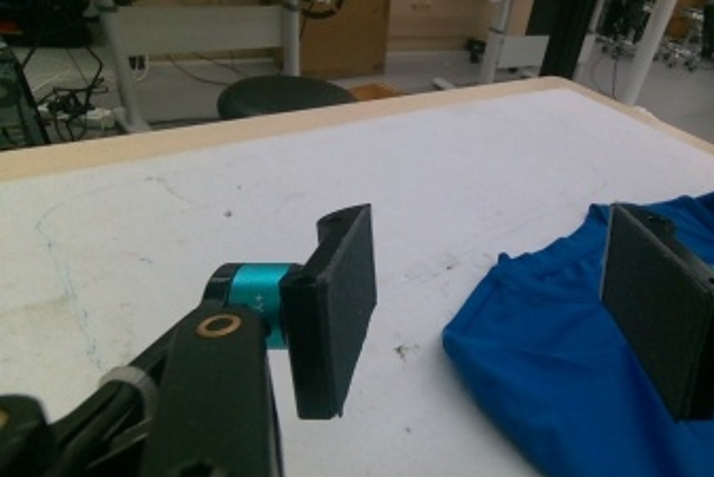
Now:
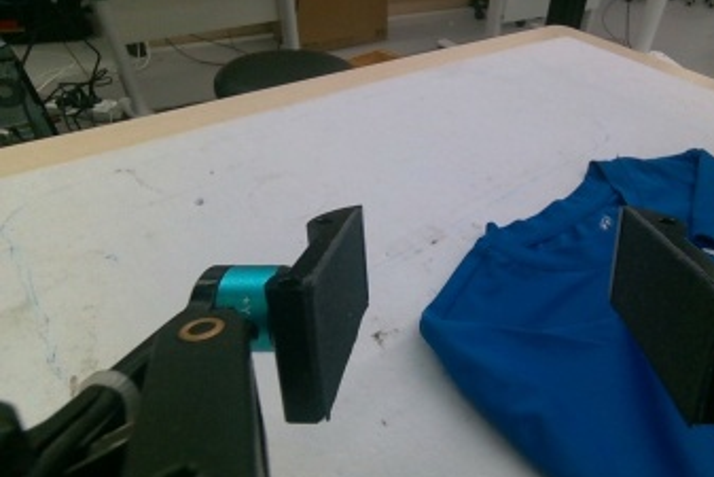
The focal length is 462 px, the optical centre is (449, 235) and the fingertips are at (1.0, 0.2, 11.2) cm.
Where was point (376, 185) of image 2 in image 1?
[393, 211]
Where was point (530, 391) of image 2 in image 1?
[544, 405]
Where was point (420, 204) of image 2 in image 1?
[436, 232]
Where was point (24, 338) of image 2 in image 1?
[64, 329]
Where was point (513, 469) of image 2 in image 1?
out of view
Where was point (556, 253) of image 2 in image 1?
[562, 285]
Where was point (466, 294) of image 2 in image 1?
[482, 316]
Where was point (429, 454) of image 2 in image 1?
[449, 460]
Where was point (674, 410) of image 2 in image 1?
[666, 414]
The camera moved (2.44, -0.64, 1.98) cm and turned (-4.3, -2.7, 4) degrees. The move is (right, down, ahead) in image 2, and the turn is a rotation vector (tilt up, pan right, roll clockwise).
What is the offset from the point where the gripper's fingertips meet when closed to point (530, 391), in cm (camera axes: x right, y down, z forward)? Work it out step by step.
In image 1: (544, 405)
Lens distortion: small
Without the rotation = (544, 405) rotated by (4.3, 2.7, -4) degrees = (575, 361)
Parallax in x = 575 − 530 = 45 px
Pixels from centre = 575 − 449 = 126 px
Depth = (focal length × move right − pixels from centre × move ahead) / parallax = (462 × 2.44 − 126 × 1.98) / 45 = (1127.28 − 249.48) / 45 = 877.8 / 45 = 19.5 cm
Right of the camera = (x − centre x) × depth / focal length = (530 − 449) × 19.5 / 462 = 3.4 cm
Down from the camera = (y − centre y) × depth / focal length = (391 − 235) × 19.5 / 462 = 6.6 cm
Offset = (right, down, depth) − fingertips = (3.4, 6.6, 19.5) − (1.0, 0.2, 11.2) = (2.4, 6.4, 8.3) cm
Would closing now pinch that exact spot? no
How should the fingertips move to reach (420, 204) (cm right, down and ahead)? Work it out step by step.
In image 1: (436, 232)
Lens distortion: small
Without the rotation = (436, 232) rotated by (4.3, 2.7, -4) degrees = (456, 197)
Parallax in x = 456 − 420 = 36 px
Pixels from centre = 456 − 449 = 7 px
Depth = (focal length × move right − pixels from centre × move ahead) / parallax = (462 × 2.44 − 7 × 1.98) / 36 = (1127.28 − 13.86) / 36 = 1113.42 / 36 = 30.9 cm
Right of the camera = (x − centre x) × depth / focal length = (420 − 449) × 30.9 / 462 = -1.9 cm
Down from the camera = (y − centre y) × depth / focal length = (204 − 235) × 30.9 / 462 = -2.1 cm
Offset = (right, down, depth) − fingertips = (-1.9, -2.1, 30.9) − (1.0, 0.2, 11.2) = (-2.9, -2.3, 19.7) cm
Would closing now pinch that exact spot? no
